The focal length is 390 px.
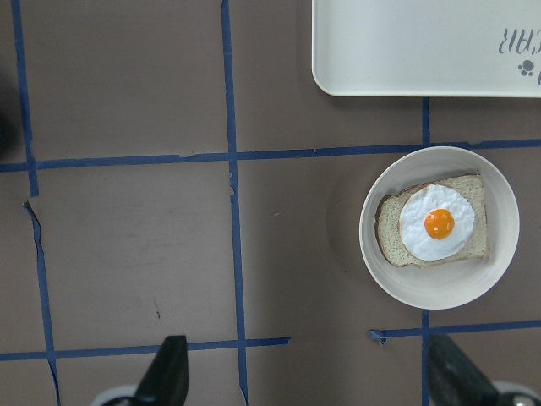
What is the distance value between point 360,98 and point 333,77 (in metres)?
0.04

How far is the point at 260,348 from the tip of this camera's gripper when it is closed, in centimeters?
36.9

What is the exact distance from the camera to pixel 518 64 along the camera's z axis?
0.48 meters

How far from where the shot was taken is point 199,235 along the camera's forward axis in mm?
487

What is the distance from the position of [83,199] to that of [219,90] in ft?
0.69

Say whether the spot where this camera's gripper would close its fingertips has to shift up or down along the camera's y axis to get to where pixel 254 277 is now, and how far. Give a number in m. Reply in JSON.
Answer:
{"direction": "down", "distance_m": 0.034}

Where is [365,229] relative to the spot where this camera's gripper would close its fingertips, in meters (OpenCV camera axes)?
(0.099, -0.027, 0.312)

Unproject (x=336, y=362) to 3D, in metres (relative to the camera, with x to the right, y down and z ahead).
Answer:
(0.083, 0.206, 0.511)

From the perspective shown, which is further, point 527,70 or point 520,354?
point 520,354

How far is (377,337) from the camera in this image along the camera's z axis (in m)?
0.51

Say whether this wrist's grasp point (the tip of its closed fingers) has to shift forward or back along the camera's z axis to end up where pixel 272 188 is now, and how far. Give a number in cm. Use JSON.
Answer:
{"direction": "forward", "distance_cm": 32.5}

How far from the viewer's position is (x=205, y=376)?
1.659 ft

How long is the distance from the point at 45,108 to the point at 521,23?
0.58m

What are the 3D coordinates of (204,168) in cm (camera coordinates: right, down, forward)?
(-8.3, -4.4, 47.9)

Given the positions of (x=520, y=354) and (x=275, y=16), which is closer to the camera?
(x=275, y=16)

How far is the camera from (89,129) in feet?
1.54

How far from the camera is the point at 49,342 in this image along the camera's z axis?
0.49 meters

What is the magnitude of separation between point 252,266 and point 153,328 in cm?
14.8

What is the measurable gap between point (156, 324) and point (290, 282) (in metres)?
0.18

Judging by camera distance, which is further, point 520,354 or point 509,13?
point 520,354

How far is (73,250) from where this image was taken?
1.580 ft

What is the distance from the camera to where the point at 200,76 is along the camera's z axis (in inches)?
18.42

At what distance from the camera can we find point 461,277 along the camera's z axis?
0.50m

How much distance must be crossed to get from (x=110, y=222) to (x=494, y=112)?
19.50 inches

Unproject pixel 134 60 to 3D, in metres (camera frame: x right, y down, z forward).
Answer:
(-0.163, -0.170, 0.463)
